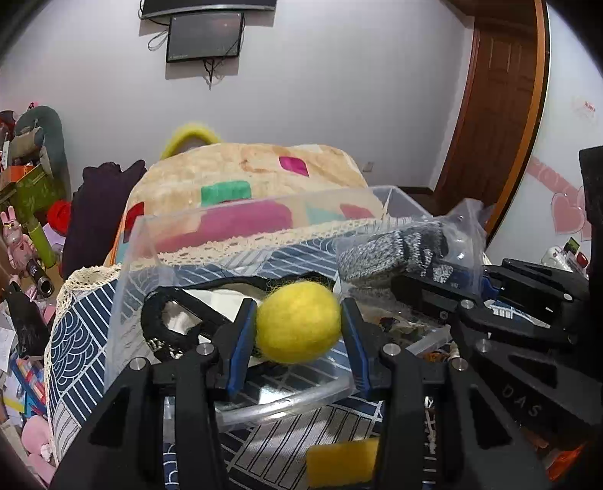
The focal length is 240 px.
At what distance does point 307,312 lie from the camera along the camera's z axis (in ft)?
0.335

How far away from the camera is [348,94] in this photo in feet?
4.314

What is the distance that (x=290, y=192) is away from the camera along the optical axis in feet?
1.630

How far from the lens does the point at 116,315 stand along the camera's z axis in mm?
95

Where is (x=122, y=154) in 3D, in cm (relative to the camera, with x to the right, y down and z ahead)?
(-108.7, -54.8, 104.7)

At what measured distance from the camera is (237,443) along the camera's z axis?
0.357 ft

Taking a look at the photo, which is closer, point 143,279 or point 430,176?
point 143,279

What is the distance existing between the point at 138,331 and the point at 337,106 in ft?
5.289

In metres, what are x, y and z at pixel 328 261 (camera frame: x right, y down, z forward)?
(0.028, 0.017, 0.247)

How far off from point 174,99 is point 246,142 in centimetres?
53.5

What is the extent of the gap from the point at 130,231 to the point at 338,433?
526 mm

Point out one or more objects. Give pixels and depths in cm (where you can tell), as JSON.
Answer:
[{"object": "yellow sponge", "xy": [341, 459]}, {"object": "yellow felt ball", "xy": [299, 323], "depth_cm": 10.0}, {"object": "blue patterned bedspread", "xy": [78, 343]}, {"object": "clear plastic bin", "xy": [239, 224]}, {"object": "bag", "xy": [396, 247], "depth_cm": 12.4}]

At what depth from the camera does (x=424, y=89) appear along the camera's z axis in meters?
1.412

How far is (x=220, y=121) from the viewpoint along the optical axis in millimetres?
1186

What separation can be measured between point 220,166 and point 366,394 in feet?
1.960

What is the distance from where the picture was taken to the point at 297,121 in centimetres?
135.1

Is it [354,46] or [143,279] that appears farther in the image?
[354,46]

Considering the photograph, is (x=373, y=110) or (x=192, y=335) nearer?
(x=192, y=335)
